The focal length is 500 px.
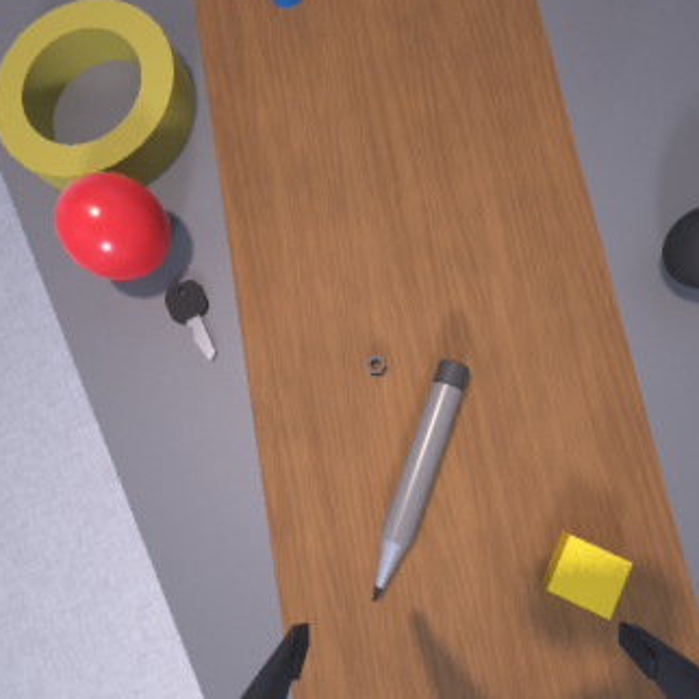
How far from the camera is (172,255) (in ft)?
1.046

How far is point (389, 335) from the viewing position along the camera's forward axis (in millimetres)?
280

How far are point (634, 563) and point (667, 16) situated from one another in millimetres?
304

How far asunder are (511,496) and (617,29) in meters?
0.273

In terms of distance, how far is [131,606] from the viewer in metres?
1.125

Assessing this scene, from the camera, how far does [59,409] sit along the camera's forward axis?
1279mm

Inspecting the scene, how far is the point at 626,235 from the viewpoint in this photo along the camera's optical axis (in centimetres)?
26.9

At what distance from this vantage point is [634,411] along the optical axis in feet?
0.803

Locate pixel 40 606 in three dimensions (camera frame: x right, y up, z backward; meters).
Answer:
(-0.712, -0.607, -1.166)

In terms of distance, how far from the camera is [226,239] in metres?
0.314

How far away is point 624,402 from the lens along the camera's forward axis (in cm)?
24.7

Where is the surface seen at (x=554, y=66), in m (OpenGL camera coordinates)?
(0.120, 0.160, -0.300)
